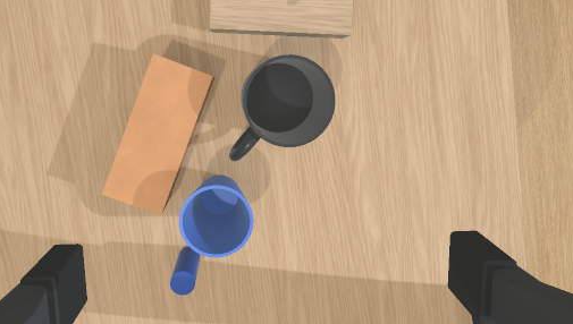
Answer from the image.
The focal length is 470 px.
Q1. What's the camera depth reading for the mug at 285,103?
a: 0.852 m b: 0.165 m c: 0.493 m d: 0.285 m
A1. c: 0.493 m

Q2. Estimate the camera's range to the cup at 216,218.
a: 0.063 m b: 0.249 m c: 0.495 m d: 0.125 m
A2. c: 0.495 m

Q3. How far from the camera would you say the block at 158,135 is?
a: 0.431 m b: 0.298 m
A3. a: 0.431 m

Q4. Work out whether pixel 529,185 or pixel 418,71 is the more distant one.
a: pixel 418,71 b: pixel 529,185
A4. b: pixel 529,185

